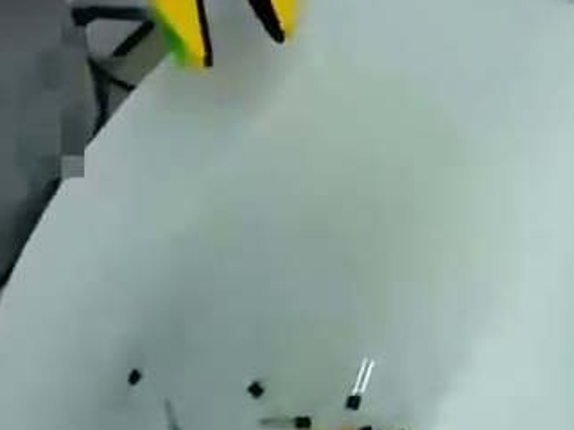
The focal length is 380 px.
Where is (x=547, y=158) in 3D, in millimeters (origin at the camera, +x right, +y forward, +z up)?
(114, 139, 29)

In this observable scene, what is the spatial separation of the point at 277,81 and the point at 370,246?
9.4cm

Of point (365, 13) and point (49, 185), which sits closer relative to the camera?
point (365, 13)

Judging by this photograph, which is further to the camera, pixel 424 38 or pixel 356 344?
pixel 424 38

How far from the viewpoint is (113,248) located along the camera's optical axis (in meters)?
0.16

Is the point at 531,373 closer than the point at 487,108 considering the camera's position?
Yes

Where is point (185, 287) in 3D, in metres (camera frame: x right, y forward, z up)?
(-0.041, 0.145, -0.028)

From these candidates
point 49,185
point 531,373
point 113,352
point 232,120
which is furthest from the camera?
point 49,185

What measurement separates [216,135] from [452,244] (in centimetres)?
11.3

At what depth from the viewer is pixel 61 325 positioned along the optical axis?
0.494ft

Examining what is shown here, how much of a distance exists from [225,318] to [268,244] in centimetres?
3.2

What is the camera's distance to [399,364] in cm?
12.0

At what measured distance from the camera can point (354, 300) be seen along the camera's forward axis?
0.13 m

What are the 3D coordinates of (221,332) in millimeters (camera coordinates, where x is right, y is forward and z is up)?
(-26, 136, -43)

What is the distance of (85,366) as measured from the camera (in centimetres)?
14.1

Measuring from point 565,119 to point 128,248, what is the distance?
0.701 feet

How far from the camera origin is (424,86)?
163 mm

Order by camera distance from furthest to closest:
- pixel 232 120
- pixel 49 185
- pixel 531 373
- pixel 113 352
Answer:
pixel 49 185, pixel 232 120, pixel 113 352, pixel 531 373

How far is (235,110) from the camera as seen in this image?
0.17 metres

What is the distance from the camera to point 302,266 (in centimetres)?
14.0

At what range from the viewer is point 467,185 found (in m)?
0.14

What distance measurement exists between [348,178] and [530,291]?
0.09 metres

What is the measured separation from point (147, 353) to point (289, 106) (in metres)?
0.12
